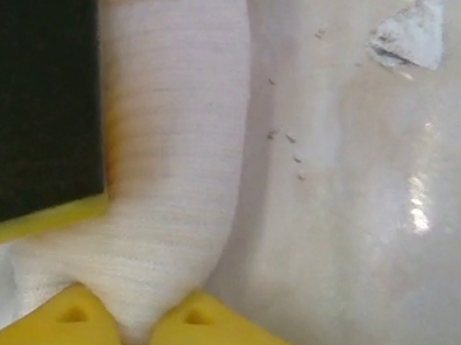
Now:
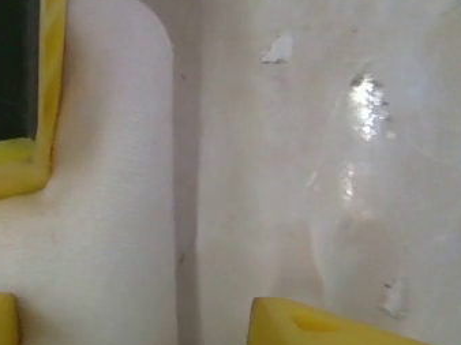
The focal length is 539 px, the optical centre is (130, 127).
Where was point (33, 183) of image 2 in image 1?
moved
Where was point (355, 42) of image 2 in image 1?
[272, 95]
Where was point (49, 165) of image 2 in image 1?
moved
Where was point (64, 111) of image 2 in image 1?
moved
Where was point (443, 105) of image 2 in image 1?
[356, 162]
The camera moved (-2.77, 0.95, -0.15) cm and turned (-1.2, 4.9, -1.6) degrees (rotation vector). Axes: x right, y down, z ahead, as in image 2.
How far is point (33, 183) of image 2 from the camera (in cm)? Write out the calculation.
Same point in image 1: it moved, so can't triangulate
Estimated depth ≈ 9.5 cm
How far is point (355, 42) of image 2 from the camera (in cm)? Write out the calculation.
Same point in image 1: (272, 95)
Lens distortion: small
With the camera's turn undone = (272, 95) rotated by (1.2, -4.9, 1.6) degrees = (225, 88)
Parallax in x = 225 - 355 = -130 px
Pixels from centre = 225 - 130 = 95 px
Depth = (focal length * move right - pixels from centre * move ahead) / parallax = (539 * (-2.77) - 95 * (-0.15)) / (-130) = (-1493.03 - (-14.25)) / (-130) = -1478.78 / (-130) = 11.4 cm
